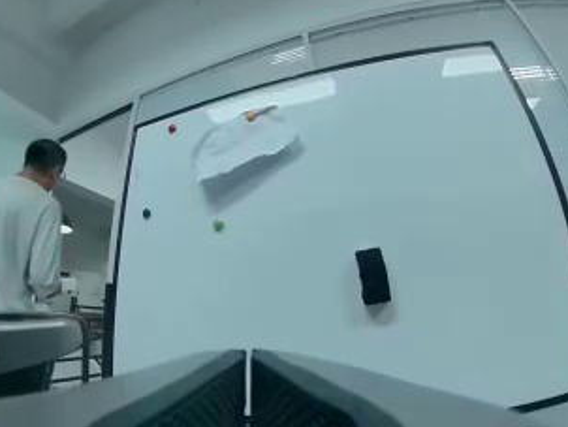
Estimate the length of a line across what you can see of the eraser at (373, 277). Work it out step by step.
Real size ≈ 10.6 cm
Opposite edges: (369, 249), (378, 305)
Size in the image = sqrt((378 - 369)^2 + (305 - 249)^2) = 57 px
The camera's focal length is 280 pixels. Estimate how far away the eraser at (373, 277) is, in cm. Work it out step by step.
Depth = focal length * real size / size in the image = 280 * 10.6 / 57 = 52.1 cm
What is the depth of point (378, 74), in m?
0.67
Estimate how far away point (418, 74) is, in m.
0.62
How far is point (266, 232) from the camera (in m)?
0.63
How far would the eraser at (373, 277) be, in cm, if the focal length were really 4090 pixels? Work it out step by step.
Depth = focal length * real size / size in the image = 4090 * 10.6 / 57 = 760.6 cm
